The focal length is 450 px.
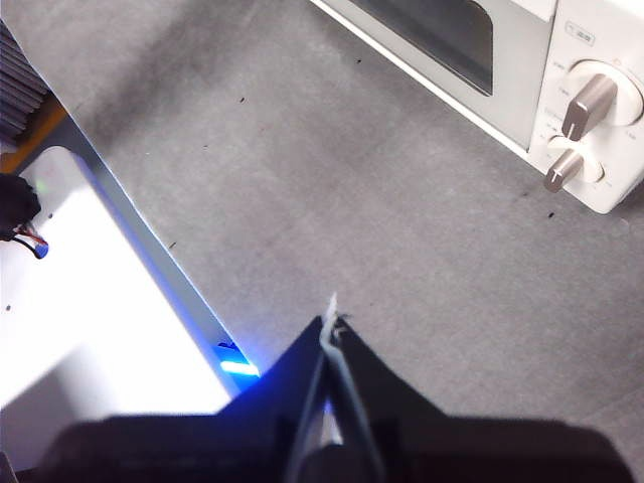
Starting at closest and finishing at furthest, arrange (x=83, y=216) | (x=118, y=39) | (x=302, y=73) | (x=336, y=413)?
(x=336, y=413)
(x=302, y=73)
(x=83, y=216)
(x=118, y=39)

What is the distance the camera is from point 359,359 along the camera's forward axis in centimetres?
10.1

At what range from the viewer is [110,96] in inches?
19.91

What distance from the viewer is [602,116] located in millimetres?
203

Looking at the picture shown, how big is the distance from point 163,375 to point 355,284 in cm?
19.2

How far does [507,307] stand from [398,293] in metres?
0.081

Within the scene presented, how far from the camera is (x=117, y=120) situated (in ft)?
1.620

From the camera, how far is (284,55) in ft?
1.466

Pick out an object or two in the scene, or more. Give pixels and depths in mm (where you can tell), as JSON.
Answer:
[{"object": "blue light", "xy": [239, 368]}, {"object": "grey table", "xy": [332, 192], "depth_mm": 399}]

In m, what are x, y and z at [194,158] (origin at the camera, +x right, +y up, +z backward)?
(-0.134, 0.081, -0.451)

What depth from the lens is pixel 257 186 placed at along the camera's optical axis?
423mm

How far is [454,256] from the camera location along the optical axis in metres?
0.356

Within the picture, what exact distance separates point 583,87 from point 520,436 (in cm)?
20.2

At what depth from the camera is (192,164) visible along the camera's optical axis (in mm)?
450

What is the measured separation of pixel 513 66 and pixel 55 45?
1.806 ft

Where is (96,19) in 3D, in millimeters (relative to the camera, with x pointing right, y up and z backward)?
(-279, 263, -543)

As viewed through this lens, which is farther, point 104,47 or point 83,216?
point 104,47

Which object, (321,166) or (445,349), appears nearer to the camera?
(445,349)
